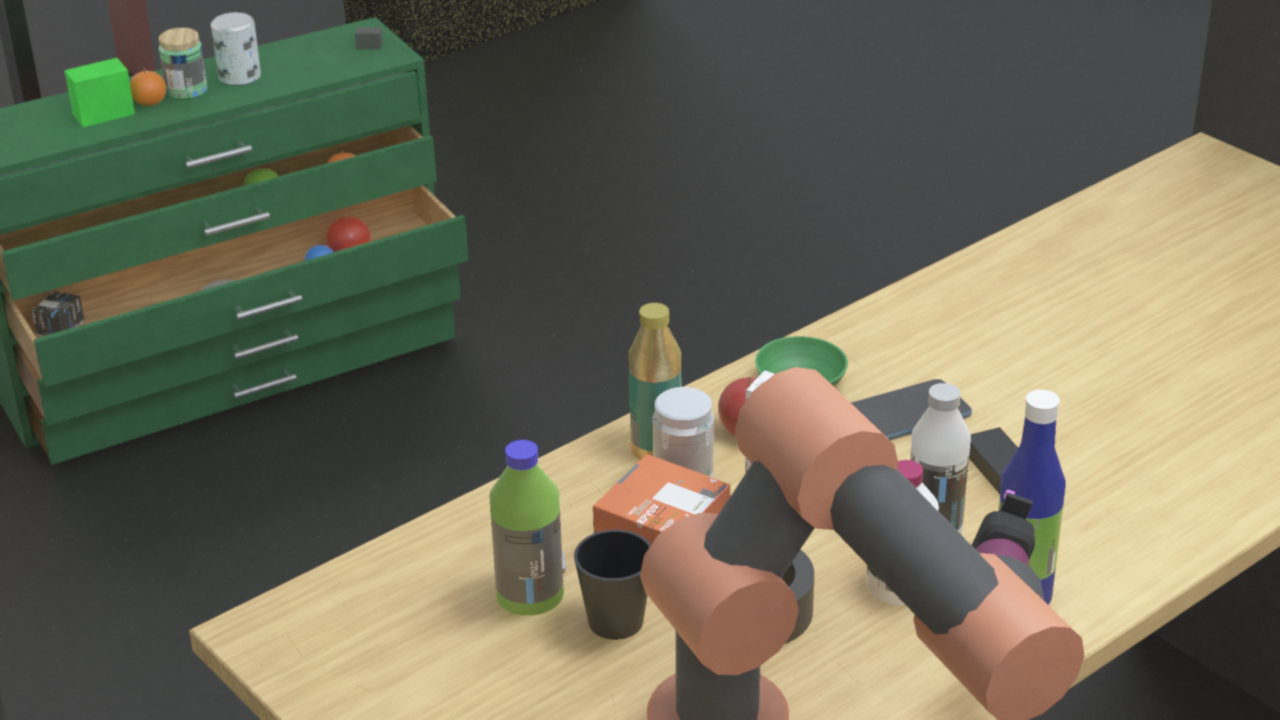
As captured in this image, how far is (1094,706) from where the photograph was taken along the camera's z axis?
3.159m

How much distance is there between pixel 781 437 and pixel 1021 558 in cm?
25.2

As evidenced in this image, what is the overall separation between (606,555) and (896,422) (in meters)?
0.422

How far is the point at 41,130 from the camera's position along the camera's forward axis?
357.4 centimetres

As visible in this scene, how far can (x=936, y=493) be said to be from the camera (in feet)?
6.829

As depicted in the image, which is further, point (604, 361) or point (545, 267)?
point (545, 267)

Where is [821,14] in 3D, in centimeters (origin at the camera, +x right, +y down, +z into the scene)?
(45.0, -85.6, 521.8)

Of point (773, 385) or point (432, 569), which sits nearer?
point (773, 385)

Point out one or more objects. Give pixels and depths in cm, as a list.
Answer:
- jar [684, 429]: 214.2 cm

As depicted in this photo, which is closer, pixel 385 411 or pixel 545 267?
pixel 385 411

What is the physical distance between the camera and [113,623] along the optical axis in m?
3.352

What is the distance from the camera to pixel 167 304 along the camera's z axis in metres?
3.542

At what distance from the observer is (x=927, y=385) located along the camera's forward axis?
234.3 cm

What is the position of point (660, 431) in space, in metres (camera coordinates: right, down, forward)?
(0.021, 0.073, 2.150)

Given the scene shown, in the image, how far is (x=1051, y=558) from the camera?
6.581ft

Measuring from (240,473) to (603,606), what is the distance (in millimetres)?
1822

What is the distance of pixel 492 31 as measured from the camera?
5114 mm

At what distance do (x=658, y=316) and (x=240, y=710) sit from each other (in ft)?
4.351
